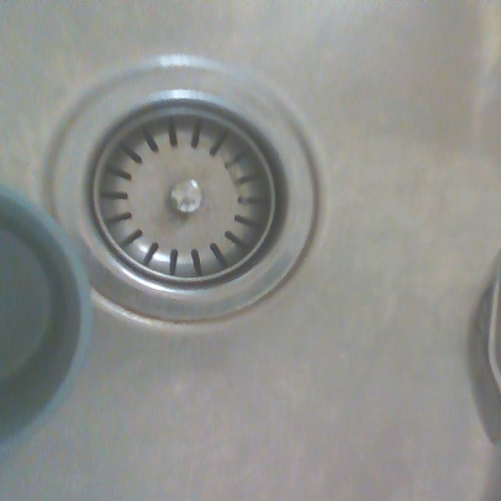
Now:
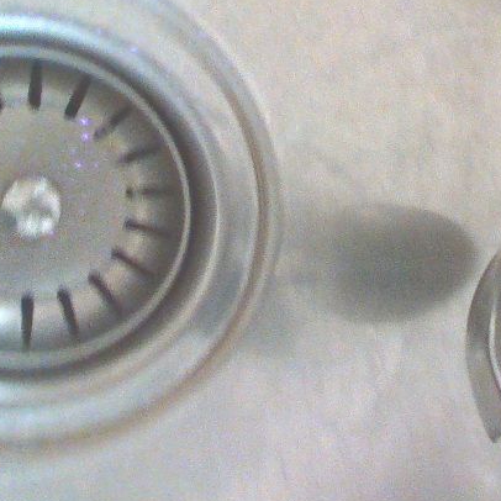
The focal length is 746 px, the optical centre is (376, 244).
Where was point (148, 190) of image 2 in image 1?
[250, 200]
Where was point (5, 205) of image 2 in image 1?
[172, 195]
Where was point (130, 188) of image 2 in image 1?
[240, 197]
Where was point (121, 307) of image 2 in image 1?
[226, 261]
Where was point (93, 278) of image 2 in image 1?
[212, 245]
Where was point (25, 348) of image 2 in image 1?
[171, 274]
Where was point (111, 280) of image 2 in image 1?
[222, 247]
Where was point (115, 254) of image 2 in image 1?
[226, 234]
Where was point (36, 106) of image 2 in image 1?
[195, 145]
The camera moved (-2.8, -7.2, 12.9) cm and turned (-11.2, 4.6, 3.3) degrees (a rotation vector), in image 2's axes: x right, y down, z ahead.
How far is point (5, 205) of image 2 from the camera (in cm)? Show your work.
In image 1: (172, 195)
Lens distortion: small
With the camera's turn undone = (172, 195) rotated by (11.2, -4.6, -3.3) degrees = (91, 56)
Shift in y = 56 - 205 = -149 px
Pixels from centre = 56 - 244 = -188 px
Depth = (focal length × move down - pixels from centre × move ahead) / shift = (746 × (-7.2) - (-188) × 12.9) / (-149) = (-5371.2 - (-2425.2)) / (-149) = -2946 / (-149) = 19.8 cm
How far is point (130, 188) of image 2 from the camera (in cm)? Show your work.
In image 1: (240, 197)
Lens distortion: small
With the camera's turn undone = (240, 197) rotated by (11.2, -4.6, -3.3) degrees = (165, 55)
Shift in y = 55 - 188 = -133 px
Pixels from centre = 55 - 244 = -189 px
Depth = (focal length × move down - pixels from centre × move ahead) / shift = (746 × (-7.2) - (-189) × 12.9) / (-133) = (-5371.2 - (-2438.1)) / (-133) = -2933.1 / (-133) = 22.1 cm
